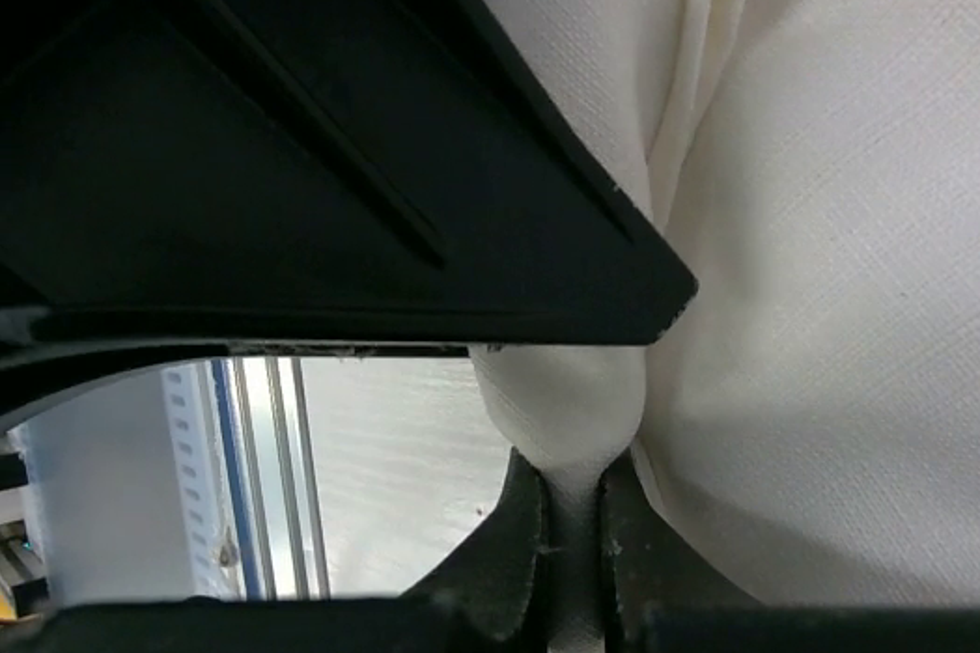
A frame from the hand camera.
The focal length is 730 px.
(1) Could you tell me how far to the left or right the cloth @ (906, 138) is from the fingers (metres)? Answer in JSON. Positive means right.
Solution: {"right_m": 0.048}
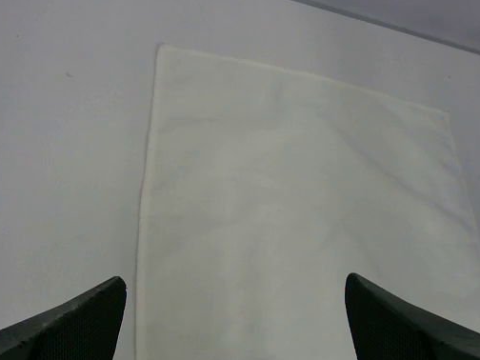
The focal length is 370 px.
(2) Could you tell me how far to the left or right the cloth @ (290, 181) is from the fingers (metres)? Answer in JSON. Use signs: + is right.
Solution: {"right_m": 0.072}
